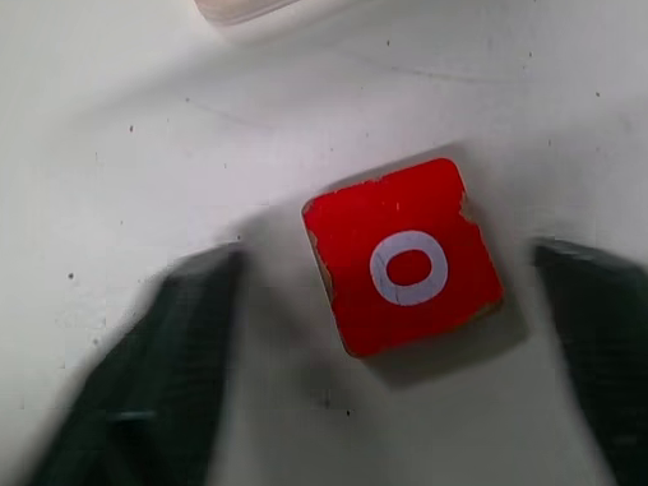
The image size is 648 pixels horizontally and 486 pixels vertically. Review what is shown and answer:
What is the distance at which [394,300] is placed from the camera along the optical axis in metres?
0.09

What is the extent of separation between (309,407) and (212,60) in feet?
0.25

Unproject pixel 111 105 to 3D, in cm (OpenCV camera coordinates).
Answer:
(-4.7, -3.1, 11.2)

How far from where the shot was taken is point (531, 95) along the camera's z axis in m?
0.11

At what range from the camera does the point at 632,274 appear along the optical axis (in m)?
0.07

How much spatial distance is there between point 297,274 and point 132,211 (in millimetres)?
39

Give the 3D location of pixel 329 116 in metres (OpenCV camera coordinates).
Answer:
(0.001, -0.028, 0.109)

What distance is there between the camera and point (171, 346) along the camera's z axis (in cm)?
7.0

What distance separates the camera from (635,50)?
0.11 meters

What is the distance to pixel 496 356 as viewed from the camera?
0.329 feet

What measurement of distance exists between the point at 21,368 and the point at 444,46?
115 millimetres

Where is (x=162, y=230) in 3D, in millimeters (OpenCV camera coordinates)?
(-35, -3, 109)

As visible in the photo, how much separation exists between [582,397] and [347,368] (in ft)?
0.14

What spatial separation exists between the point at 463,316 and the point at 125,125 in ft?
0.27

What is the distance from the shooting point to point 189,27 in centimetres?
11.2

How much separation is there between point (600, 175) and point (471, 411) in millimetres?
57

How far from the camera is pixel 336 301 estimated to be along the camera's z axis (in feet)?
0.30

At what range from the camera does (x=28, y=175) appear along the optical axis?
4.42 inches
